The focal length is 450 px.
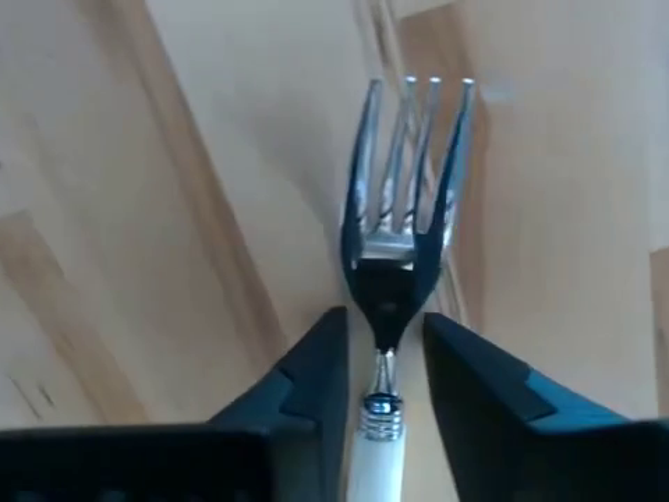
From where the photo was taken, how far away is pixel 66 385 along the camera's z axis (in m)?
0.109

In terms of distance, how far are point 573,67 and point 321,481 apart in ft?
0.264

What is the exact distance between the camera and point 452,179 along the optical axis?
8.5 centimetres

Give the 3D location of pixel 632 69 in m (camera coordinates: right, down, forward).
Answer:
(0.054, -0.033, 0.079)

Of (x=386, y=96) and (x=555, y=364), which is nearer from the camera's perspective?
(x=386, y=96)

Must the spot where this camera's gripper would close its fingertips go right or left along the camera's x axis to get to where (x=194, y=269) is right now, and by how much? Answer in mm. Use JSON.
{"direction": "left", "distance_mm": 45}

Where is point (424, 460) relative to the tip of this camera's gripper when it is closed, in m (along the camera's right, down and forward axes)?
(0.008, 0.036, 0.009)

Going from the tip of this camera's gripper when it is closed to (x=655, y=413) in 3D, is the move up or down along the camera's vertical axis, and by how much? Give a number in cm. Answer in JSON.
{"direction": "down", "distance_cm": 2.3}

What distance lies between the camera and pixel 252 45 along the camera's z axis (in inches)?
3.13

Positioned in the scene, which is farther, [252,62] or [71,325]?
[71,325]

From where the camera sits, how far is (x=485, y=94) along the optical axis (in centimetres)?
8.2

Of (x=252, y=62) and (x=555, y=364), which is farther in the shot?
(x=555, y=364)

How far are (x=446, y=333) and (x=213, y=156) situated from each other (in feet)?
0.186

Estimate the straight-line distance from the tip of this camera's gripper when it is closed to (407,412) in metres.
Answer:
0.021

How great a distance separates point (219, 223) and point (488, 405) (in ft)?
0.198

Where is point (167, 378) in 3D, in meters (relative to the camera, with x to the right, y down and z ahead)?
(-0.039, 0.030, 0.108)

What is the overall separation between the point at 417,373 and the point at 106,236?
7.3cm

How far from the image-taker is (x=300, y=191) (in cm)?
8.9

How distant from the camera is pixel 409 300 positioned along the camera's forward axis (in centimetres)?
8.9

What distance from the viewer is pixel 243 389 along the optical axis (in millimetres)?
109

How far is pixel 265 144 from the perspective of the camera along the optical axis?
8.6 centimetres

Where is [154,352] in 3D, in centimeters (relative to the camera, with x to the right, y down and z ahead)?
(-4.1, 2.3, 10.5)

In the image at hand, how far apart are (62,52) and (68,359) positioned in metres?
0.066

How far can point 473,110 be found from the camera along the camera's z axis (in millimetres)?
83
